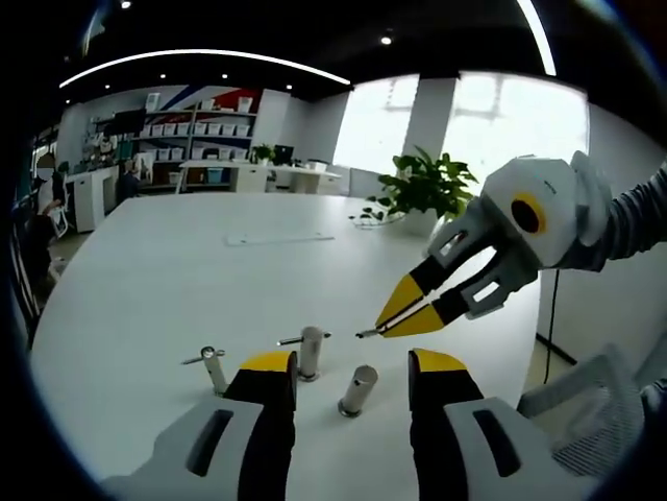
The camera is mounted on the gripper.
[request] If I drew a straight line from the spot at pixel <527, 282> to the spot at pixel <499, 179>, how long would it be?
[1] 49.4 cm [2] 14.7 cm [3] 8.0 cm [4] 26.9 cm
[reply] 3
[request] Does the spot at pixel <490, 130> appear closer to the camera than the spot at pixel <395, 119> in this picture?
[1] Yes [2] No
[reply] 1
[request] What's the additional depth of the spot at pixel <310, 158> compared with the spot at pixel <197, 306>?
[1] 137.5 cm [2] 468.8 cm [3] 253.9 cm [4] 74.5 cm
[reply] 2
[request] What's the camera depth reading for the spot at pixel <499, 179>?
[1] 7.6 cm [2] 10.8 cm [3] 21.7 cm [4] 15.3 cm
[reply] 2
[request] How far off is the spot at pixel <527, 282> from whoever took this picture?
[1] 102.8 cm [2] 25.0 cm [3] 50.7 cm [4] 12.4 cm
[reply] 4
